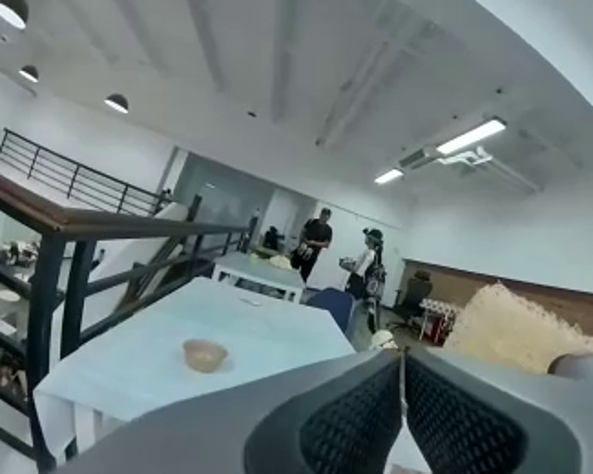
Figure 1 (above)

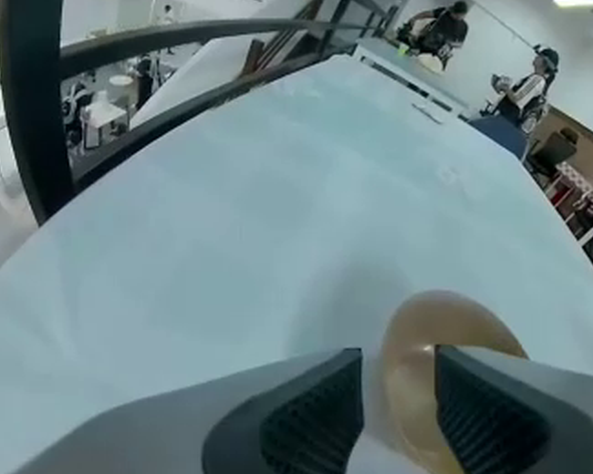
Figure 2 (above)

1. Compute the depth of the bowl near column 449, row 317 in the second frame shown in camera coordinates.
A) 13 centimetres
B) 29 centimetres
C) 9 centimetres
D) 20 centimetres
A)
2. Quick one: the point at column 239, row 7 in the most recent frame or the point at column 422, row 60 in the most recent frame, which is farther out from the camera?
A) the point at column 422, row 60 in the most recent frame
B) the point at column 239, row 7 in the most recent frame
B)
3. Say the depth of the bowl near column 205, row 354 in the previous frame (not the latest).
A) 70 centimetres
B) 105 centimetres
A)
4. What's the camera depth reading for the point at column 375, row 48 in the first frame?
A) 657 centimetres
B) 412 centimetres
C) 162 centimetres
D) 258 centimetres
D)
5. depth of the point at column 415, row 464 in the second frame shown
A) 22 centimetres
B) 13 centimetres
B)
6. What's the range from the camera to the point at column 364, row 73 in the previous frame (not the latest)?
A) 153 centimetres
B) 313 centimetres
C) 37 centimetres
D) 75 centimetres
B)
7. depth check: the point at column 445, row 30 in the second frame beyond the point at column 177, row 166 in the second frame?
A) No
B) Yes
B)
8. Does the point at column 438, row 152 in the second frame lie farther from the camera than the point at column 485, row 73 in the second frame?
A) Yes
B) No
B)
